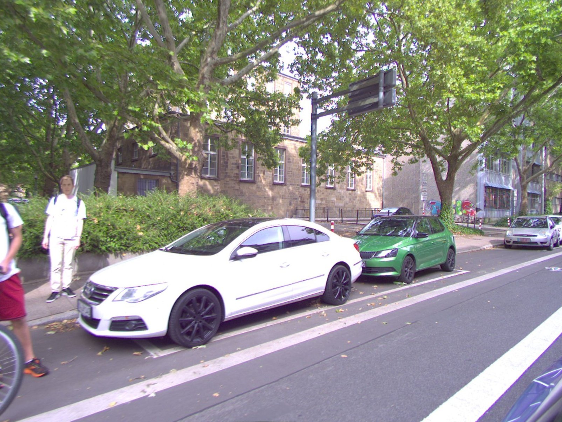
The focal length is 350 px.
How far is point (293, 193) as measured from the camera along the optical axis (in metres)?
32.3

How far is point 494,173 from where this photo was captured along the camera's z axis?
36.7m

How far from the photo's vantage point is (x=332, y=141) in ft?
69.9

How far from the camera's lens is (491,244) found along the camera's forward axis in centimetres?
1641

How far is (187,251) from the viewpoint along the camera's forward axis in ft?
14.5

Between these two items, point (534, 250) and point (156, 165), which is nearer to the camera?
point (534, 250)

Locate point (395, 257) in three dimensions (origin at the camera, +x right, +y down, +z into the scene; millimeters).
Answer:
(2374, 926, 7385)

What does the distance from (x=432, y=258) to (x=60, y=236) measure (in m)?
7.77

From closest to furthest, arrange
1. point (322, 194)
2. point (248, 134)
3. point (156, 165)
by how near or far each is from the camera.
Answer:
point (248, 134) → point (156, 165) → point (322, 194)

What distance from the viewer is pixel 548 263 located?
10.6 meters

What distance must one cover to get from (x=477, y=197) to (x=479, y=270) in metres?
30.3

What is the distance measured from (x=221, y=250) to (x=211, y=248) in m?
0.31

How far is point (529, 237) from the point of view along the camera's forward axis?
15.4 m

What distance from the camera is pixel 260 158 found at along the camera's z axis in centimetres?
2957

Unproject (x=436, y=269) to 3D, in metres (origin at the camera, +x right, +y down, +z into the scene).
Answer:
(4.11, 1.48, 9.46)

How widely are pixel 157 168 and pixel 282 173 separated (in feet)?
39.8

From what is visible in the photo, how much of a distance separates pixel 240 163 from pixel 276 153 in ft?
13.3

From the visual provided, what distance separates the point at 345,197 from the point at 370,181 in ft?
17.1

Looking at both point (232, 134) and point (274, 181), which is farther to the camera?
point (274, 181)

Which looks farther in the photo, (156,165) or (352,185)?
(352,185)

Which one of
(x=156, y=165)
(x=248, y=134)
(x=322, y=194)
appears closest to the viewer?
(x=248, y=134)

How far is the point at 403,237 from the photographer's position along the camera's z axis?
25.6 feet

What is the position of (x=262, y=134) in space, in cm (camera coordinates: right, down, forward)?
(-113, -444, 2109)
